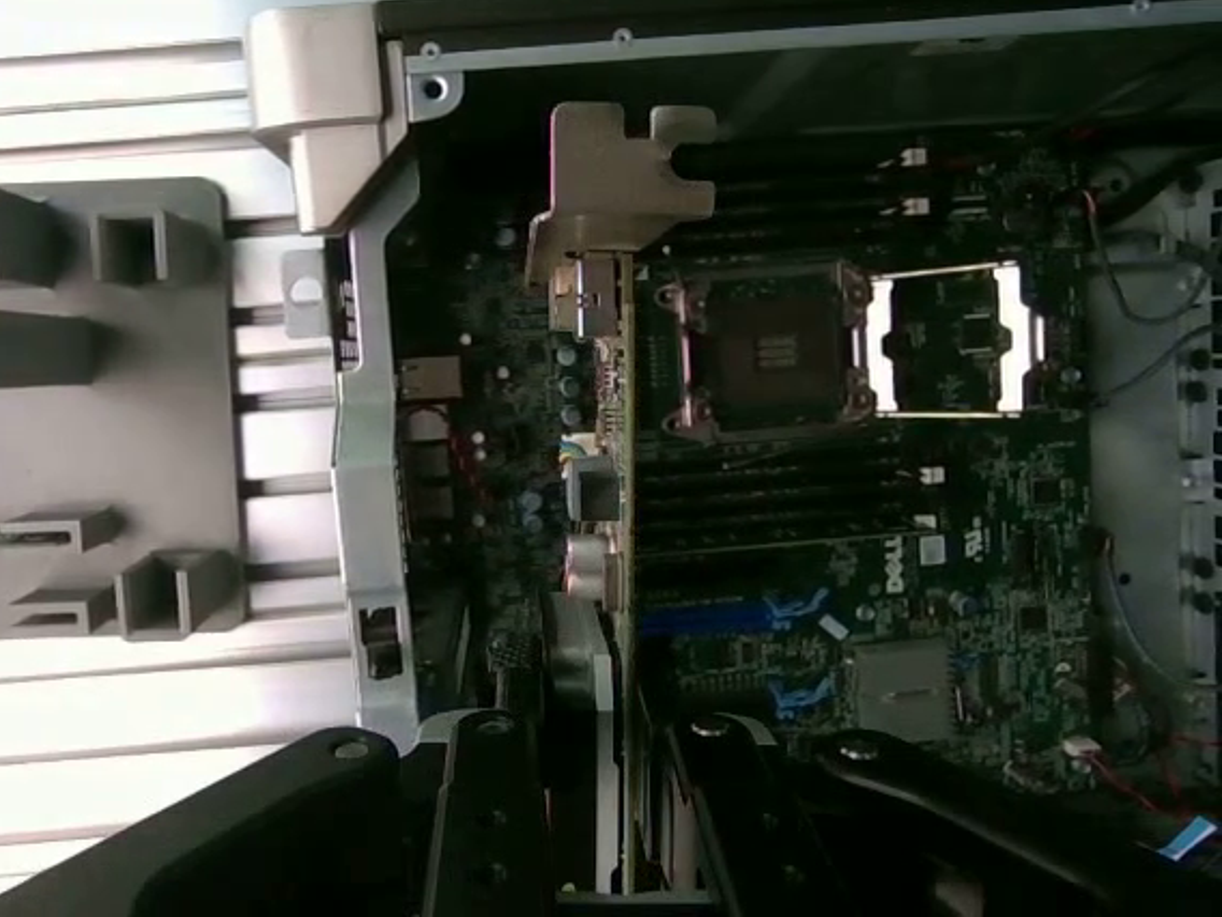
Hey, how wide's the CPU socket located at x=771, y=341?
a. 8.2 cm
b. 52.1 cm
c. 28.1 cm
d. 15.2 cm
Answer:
a
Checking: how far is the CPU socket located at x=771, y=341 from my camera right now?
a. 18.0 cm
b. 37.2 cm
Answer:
b
